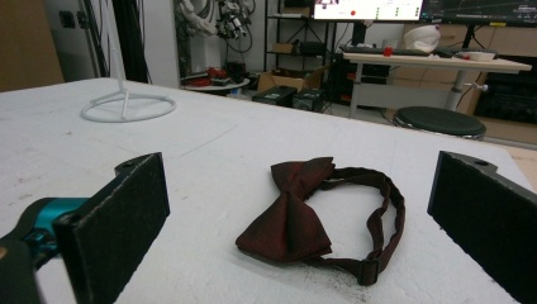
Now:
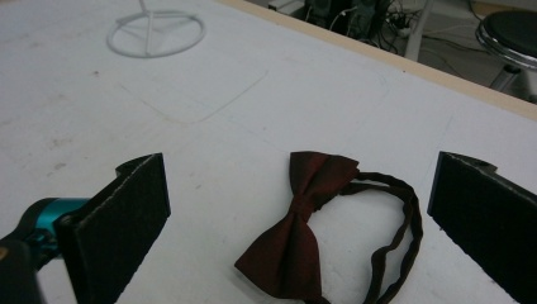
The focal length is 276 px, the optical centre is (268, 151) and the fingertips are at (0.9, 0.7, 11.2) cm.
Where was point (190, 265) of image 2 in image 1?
[185, 256]
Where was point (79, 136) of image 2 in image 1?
[49, 174]
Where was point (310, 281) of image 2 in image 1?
[317, 233]
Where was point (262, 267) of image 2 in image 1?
[266, 238]
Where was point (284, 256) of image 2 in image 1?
[286, 225]
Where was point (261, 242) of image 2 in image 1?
[261, 219]
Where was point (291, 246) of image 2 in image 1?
[291, 216]
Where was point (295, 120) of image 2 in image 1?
[269, 149]
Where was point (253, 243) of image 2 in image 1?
[253, 222]
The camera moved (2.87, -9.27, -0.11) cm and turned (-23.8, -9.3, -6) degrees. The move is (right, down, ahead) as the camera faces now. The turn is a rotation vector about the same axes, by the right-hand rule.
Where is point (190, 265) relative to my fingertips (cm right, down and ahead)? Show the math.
Same point in image 1: (185, 256)
Lens distortion: small
Corrected for the turn = (185, 256) rotated by (23.8, 9.3, 6) degrees = (232, 129)
Disparity in y = 129 − 265 = -136 px
Pixels from centre = 129 − 151 = -22 px
Depth = (focal length × move down − pixels from centre × move ahead) / disparity = (276 × (-9.27) − (-22) × (-0.11)) / (-136) = (-2558.52 − 2.42) / (-136) = -2560.94 / (-136) = 18.8 cm
Right of the camera = (x − centre x) × depth / focal length = (190 − 268) × 18.8 / 276 = -5.3 cm
Down from the camera = (y − centre y) × depth / focal length = (265 − 151) × 18.8 / 276 = 7.8 cm
From the fingertips = (right, down, depth) − fingertips = (-5.3, 7.8, 18.8) − (0.9, 0.7, 11.2) = (-6.2, 7.1, 7.6) cm
If I closed now, would that point be between the fingertips? no
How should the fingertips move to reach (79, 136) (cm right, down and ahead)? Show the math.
Same point in image 1: (49, 174)
Lens distortion: small
Corrected for the turn = (49, 174) rotated by (23.8, 9.3, 6) degrees = (108, 39)
Disparity in y = 39 − 136 = -97 px
Pixels from centre = 39 − 151 = -112 px
Depth = (focal length × move down − pixels from centre × move ahead) / disparity = (276 × (-9.27) − (-112) × (-0.11)) / (-97) = (-2558.52 − 12.32) / (-97) = -2570.84 / (-97) = 26.5 cm
Right of the camera ≈ -18.4 cm
Down from the camera ≈ -1.5 cm
From the fingertips = (right, down, depth) − fingertips = (-18.4, -1.5, 26.5) − (0.9, 0.7, 11.2) = (-19.3, -2.2, 15.3) cm
If I closed now, would that point be between the fingertips? no
